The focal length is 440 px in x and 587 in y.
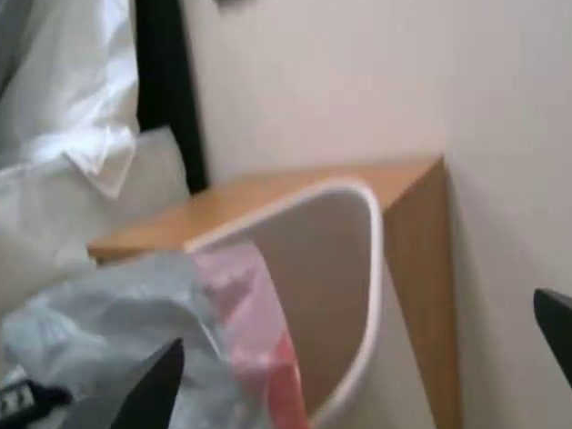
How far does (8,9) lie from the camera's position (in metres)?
0.713

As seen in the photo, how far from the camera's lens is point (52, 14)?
76.6cm

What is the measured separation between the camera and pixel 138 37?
0.858m

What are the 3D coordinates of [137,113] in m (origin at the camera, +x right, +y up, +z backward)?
(-0.278, 0.142, -0.883)

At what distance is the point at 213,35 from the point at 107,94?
0.206 m

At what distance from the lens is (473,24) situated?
60.0 cm

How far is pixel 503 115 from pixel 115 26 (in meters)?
0.633

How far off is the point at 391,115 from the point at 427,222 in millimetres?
167

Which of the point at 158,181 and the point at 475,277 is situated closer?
the point at 475,277

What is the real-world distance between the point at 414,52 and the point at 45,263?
569mm

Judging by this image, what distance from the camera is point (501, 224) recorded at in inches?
24.59

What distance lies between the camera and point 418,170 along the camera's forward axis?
1.971 feet

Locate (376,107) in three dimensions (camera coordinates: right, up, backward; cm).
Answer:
(14.5, 12.7, -70.6)

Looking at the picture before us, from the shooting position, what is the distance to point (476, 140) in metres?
0.624

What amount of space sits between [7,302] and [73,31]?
35.7 cm

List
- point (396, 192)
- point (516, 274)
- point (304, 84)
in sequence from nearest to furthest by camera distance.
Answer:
point (396, 192) → point (516, 274) → point (304, 84)

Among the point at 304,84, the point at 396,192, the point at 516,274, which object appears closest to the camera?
the point at 396,192

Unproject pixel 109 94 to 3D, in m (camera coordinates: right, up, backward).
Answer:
(-0.291, 0.148, -0.782)

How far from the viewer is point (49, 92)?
0.756 m

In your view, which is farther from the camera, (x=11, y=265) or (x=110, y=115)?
(x=110, y=115)

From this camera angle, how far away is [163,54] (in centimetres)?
86.1

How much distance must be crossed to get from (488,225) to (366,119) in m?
0.230

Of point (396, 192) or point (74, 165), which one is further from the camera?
point (74, 165)
